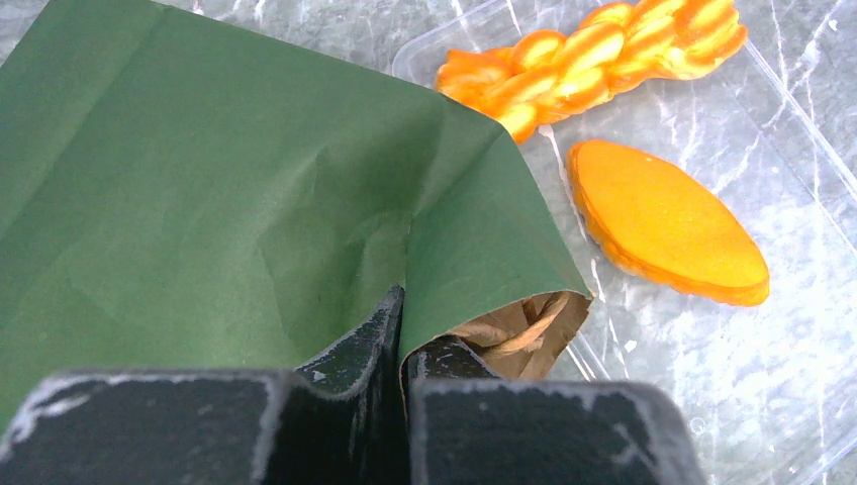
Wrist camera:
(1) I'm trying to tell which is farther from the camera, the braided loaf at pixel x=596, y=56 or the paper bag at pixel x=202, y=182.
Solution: the braided loaf
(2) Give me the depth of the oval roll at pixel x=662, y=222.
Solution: 25.4 centimetres
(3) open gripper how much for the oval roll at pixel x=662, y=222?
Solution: 6.8 centimetres
